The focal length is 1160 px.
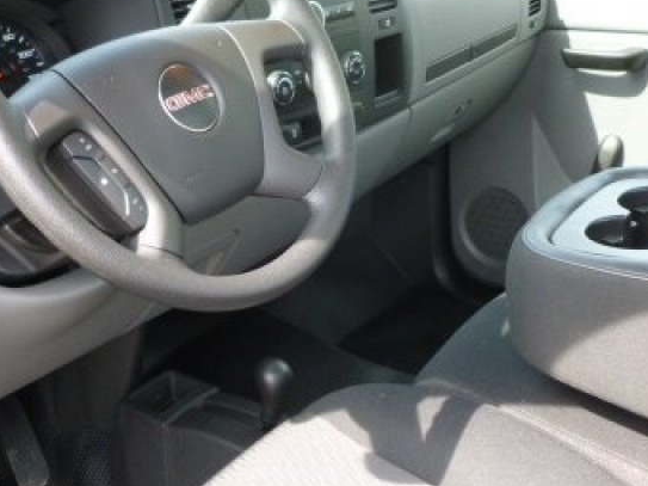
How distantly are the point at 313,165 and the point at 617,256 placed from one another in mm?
378

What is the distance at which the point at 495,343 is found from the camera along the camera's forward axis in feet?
5.22

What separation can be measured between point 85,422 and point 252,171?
827mm

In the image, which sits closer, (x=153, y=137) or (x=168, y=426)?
(x=153, y=137)

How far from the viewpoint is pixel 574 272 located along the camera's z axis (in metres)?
1.37

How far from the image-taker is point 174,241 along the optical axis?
3.83ft

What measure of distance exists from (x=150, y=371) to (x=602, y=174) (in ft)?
2.81

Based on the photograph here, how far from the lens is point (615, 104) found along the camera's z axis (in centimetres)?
248

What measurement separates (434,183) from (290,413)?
0.94 meters

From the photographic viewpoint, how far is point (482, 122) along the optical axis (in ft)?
8.81

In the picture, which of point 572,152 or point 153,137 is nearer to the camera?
point 153,137

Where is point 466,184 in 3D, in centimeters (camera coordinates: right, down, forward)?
(33, -14, 273)

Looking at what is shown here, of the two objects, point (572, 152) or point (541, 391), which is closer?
point (541, 391)

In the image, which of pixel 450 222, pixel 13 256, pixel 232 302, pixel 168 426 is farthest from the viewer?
pixel 450 222

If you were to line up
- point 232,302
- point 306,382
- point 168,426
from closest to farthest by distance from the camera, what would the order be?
1. point 232,302
2. point 168,426
3. point 306,382

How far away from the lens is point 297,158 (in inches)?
53.1

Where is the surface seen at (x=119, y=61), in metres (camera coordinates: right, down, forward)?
(-0.21, -0.19, 1.20)

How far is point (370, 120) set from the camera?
2.03m

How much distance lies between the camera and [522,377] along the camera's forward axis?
1492 millimetres

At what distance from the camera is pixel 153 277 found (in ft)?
3.51

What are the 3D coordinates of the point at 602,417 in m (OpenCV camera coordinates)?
(0.34, 0.21, 1.40)

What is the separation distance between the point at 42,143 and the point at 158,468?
892 millimetres

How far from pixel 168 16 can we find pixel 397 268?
122 cm
